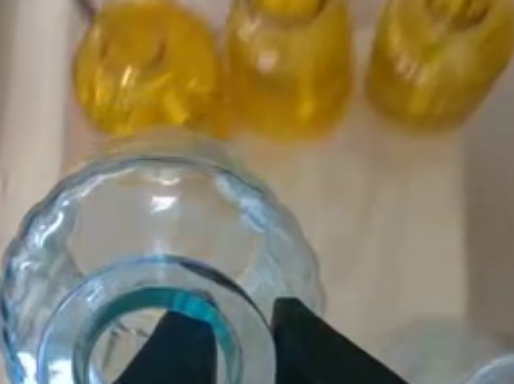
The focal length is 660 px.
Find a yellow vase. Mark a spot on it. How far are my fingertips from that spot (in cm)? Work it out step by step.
Where the fingertips would meet: at (248, 331), depth ≈ 11.0 cm
Yellow vase: at (447, 37), depth ≈ 27.3 cm
Ahead = object depth - fingertip depth = 27.3 - 11.0 = 16.3 cm
Right of the fingertips ≈ 9.9 cm
Down from the fingertips ≈ -9.4 cm
Total distance = √(ahead² + right² + down²) = √(16.3² + 9.9² + (-9.4)²) = 21.3 cm
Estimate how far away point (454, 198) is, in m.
0.34
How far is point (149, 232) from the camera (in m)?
0.12
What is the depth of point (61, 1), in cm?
45.7
